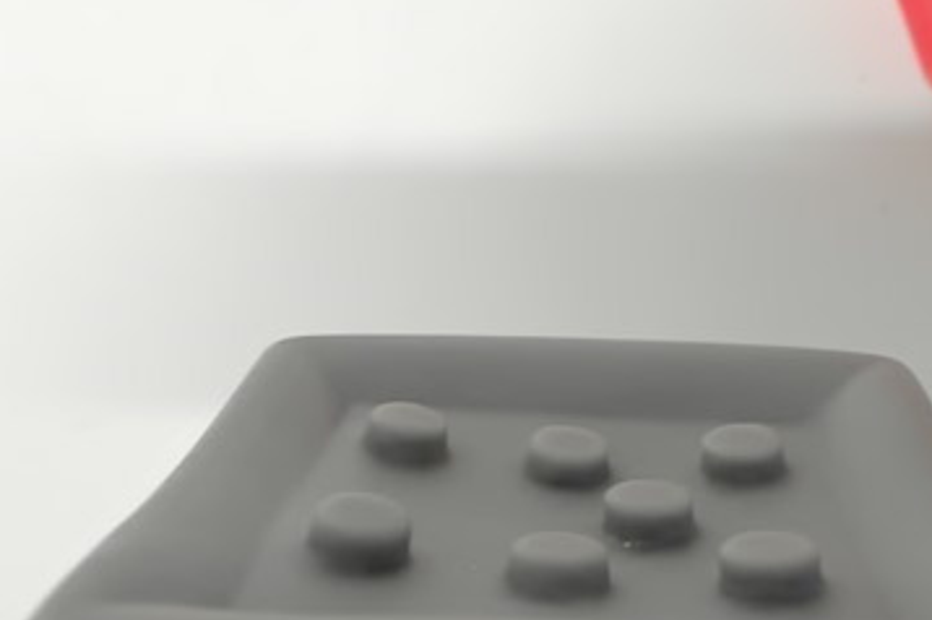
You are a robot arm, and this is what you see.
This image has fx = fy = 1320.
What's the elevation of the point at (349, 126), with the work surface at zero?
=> 0.0 centimetres
